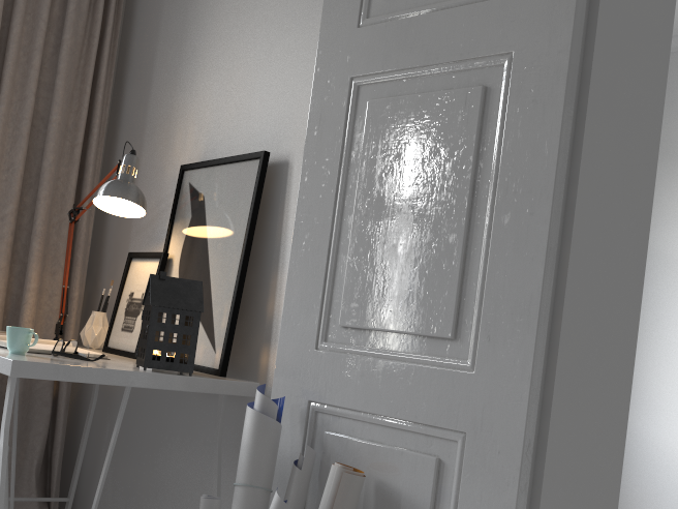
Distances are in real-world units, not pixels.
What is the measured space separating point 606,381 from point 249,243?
1057mm

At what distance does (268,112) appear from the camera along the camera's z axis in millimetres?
2589

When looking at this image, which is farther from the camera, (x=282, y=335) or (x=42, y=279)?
(x=42, y=279)

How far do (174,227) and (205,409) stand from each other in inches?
22.9

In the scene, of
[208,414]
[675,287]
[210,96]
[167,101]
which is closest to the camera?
[208,414]

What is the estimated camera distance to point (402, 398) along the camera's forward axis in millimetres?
1804

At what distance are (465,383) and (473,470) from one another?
0.16 meters

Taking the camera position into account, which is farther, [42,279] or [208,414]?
[42,279]

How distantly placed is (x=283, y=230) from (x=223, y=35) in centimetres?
79

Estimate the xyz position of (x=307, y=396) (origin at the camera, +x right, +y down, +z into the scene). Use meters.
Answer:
(-0.07, 0.31, 1.99)

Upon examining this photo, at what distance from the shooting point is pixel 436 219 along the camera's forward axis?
1818 mm

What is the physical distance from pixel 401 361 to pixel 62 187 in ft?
6.30

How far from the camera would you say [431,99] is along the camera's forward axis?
6.16 ft

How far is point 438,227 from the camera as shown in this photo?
5.94ft

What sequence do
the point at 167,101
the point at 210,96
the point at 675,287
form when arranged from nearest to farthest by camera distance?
the point at 210,96
the point at 167,101
the point at 675,287

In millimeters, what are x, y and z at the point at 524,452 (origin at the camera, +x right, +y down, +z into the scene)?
(325, 347, 1606)

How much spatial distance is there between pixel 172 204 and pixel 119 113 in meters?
0.67

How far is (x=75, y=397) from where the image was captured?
3.39 m

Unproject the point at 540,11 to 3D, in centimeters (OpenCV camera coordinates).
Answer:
(37, -45, 173)

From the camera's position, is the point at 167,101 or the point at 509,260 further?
the point at 167,101

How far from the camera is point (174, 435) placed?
8.96 feet

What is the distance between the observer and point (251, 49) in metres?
2.72

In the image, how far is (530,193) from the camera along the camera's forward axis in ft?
5.51
